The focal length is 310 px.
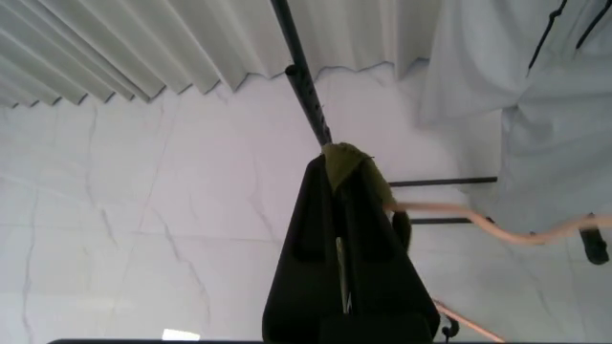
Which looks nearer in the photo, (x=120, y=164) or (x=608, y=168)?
(x=608, y=168)

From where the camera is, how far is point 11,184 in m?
1.75

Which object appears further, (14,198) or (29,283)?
(14,198)

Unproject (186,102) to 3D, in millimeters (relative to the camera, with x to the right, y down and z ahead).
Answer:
(-633, -380, 1665)

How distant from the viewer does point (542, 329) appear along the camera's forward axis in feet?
2.94

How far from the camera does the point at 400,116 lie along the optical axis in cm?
129.6

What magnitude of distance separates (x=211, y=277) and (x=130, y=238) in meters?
0.47

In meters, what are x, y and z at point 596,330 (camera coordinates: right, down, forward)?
(0.822, 0.444, 0.866)

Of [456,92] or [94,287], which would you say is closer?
[456,92]

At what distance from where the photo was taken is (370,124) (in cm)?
131.5

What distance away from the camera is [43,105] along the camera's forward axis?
200.1 cm

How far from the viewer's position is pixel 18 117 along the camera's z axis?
2.02 m

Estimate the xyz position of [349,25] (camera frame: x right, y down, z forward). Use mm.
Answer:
(179, -587, 1222)

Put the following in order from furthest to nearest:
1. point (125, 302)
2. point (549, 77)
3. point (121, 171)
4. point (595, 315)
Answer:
1. point (121, 171)
2. point (125, 302)
3. point (595, 315)
4. point (549, 77)

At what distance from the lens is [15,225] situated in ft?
5.26

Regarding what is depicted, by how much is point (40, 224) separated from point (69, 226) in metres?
0.20

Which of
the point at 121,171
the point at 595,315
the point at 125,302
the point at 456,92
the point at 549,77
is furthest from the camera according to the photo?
the point at 121,171

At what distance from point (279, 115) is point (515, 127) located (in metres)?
1.03

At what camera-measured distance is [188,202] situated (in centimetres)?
139.6

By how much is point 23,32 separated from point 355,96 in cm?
153.6

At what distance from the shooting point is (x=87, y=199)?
156.0cm

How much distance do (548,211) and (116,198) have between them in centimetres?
168.2

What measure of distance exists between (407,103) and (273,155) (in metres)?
0.62
